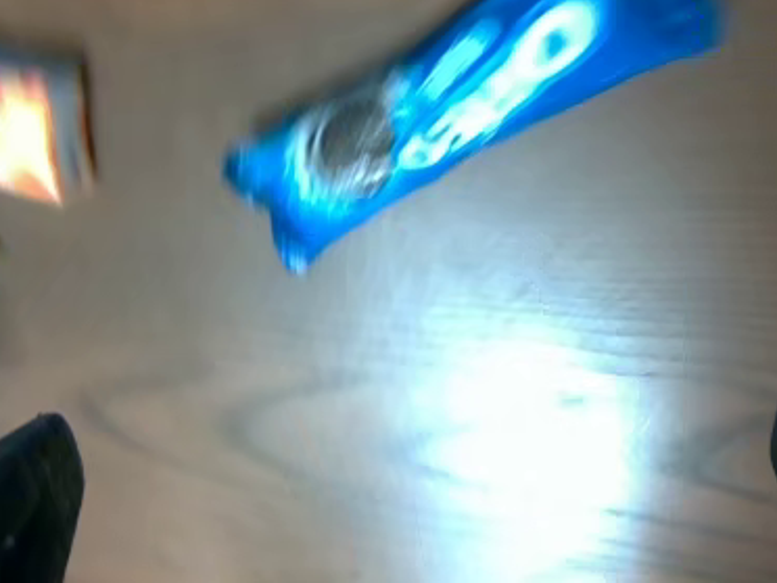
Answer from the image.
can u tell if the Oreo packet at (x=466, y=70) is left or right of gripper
right
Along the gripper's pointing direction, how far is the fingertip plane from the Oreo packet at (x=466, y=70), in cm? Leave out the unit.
19
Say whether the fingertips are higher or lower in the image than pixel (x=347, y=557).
higher
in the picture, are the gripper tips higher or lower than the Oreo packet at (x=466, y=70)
lower
